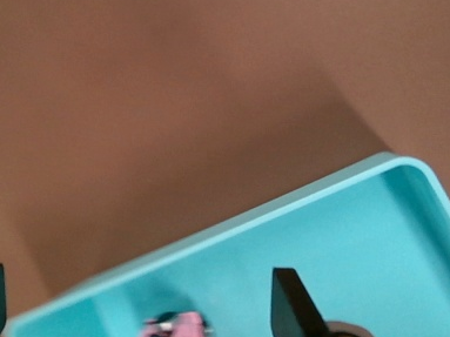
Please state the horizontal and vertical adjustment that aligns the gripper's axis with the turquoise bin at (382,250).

Move the gripper 17.1 cm right and 6.6 cm down.

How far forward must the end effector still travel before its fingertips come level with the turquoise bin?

16.9 cm in the pointing direction.

